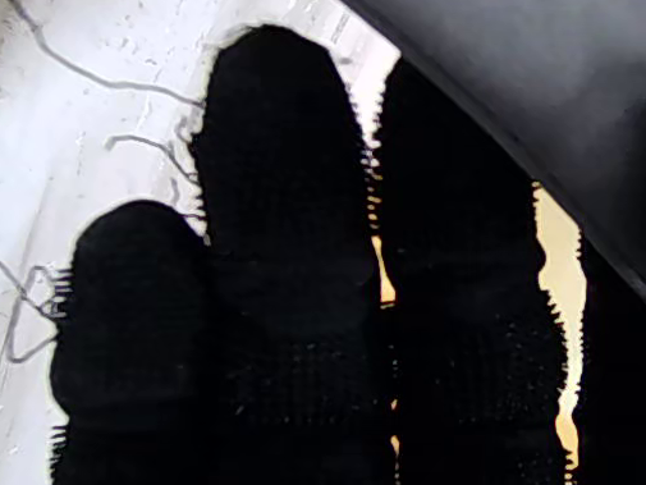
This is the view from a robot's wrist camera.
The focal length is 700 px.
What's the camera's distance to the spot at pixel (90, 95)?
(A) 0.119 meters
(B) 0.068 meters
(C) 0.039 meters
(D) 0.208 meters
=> (D) 0.208 meters
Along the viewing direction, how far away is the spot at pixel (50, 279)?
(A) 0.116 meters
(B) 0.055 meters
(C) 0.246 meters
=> (C) 0.246 meters
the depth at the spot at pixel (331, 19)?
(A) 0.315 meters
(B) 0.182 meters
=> (A) 0.315 meters
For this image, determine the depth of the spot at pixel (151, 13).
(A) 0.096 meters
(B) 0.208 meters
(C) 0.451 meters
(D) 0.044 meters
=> (B) 0.208 meters
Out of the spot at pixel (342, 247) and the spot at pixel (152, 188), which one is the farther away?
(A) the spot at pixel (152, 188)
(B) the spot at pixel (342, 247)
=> (A) the spot at pixel (152, 188)
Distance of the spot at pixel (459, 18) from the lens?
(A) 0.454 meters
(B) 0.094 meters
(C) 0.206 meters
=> (B) 0.094 meters
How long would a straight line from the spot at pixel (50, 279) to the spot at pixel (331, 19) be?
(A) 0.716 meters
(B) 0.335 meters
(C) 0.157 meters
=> (C) 0.157 meters
